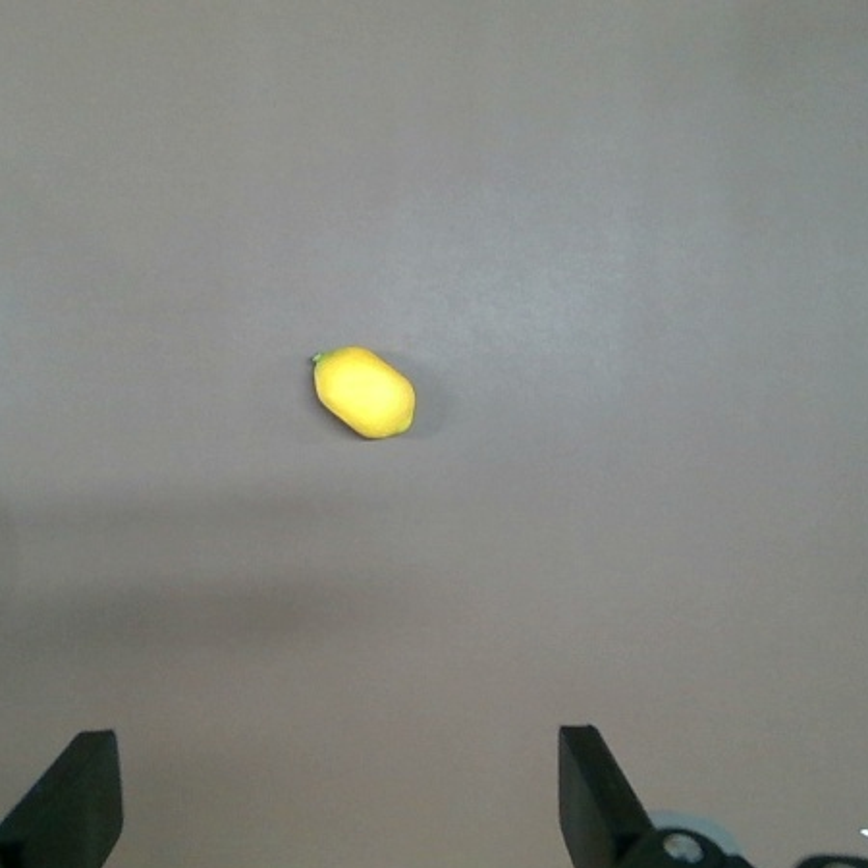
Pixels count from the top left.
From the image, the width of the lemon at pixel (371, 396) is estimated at 5.6 centimetres.
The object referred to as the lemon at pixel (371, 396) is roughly 9.5 centimetres long.
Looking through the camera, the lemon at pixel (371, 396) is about 56.5 centimetres away.
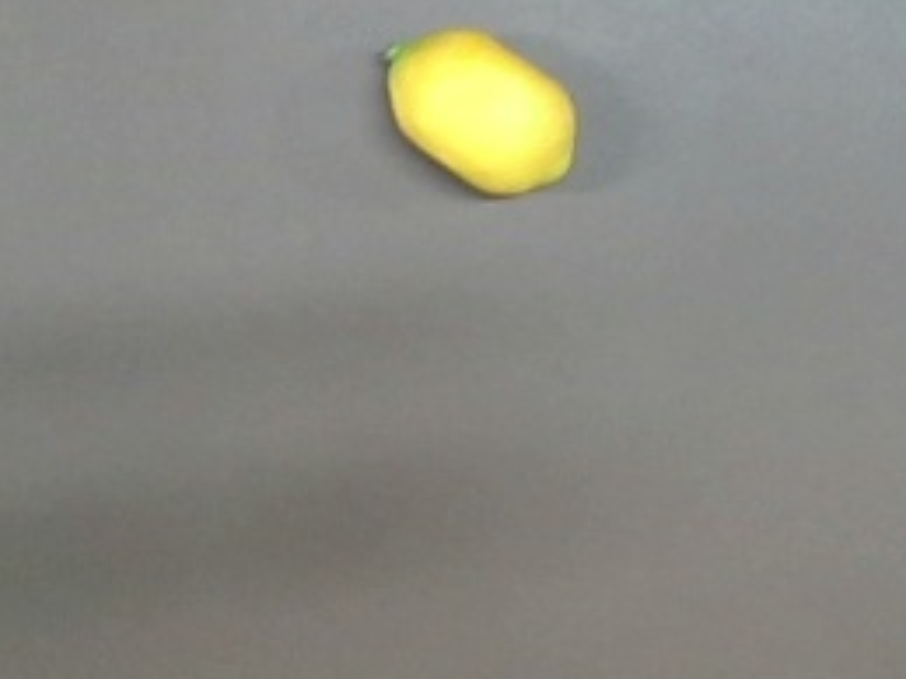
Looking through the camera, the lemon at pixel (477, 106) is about 56.0 centimetres away.
